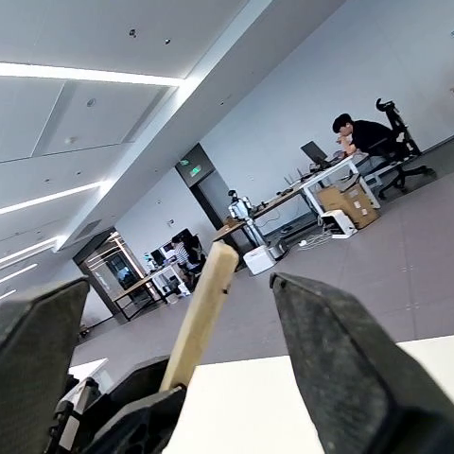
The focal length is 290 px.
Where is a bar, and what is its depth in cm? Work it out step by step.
Pixel: (201, 304)
Opposite edges: (172, 387), (229, 246)
Apparent size = sqrt((229 - 172)^2 + (387 - 246)^2) = 152 px
True size ≈ 9.9 cm
Depth = focal length * true size / apparent size = 290 * 9.9 / 152 = 18.9 cm
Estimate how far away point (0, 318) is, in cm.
6.5
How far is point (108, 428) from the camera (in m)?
0.17
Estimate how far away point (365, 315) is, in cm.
6.5
